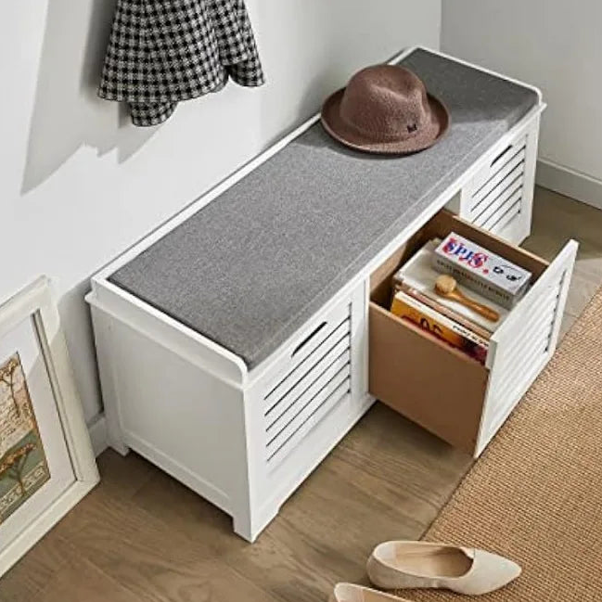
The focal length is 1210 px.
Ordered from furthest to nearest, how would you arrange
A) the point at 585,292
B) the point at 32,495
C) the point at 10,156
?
the point at 585,292, the point at 32,495, the point at 10,156

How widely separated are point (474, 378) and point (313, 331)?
291 millimetres

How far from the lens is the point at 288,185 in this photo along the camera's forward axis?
2.18 meters

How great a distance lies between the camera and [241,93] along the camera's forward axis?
2152 millimetres

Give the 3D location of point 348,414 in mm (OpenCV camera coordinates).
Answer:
(88, 209, 2239)

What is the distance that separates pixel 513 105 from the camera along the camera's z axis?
2389 millimetres

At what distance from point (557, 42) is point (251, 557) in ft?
4.20

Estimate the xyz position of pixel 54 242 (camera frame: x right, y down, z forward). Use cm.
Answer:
(-39, -9, 191)

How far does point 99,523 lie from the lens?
2138mm

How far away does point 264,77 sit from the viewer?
2141 millimetres

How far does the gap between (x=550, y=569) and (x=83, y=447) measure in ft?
2.74

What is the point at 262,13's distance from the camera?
2.11 metres

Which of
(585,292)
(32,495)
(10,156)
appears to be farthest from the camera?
(585,292)

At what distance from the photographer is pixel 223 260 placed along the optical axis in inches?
79.8

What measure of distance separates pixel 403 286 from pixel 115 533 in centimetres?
67

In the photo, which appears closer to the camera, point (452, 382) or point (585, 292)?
point (452, 382)

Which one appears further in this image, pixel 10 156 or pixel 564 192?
pixel 564 192

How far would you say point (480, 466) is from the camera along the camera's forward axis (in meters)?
2.22

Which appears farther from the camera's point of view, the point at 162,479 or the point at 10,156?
the point at 162,479

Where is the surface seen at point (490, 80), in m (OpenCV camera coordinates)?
(0.38, -0.45, 2.45)

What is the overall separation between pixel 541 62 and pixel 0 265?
1.35 meters

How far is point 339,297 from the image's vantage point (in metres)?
2.00

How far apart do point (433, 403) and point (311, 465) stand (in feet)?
0.81
